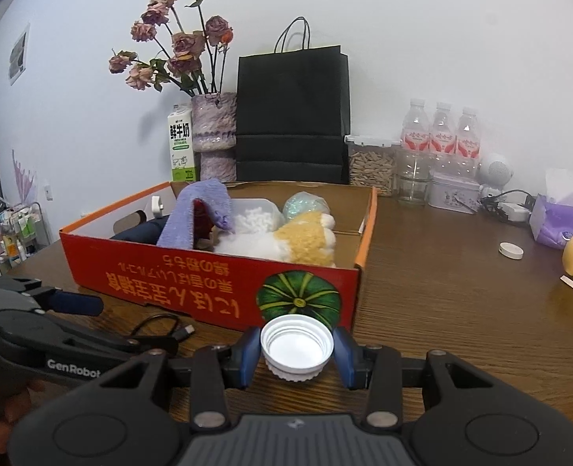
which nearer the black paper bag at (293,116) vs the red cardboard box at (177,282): The red cardboard box.
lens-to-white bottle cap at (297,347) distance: 5 inches.
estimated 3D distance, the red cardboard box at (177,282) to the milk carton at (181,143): 24 inches.
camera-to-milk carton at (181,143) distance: 29 inches.
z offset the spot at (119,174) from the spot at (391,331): 31 inches.
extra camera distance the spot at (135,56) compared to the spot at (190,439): 22 inches.
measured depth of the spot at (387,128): 25 inches.
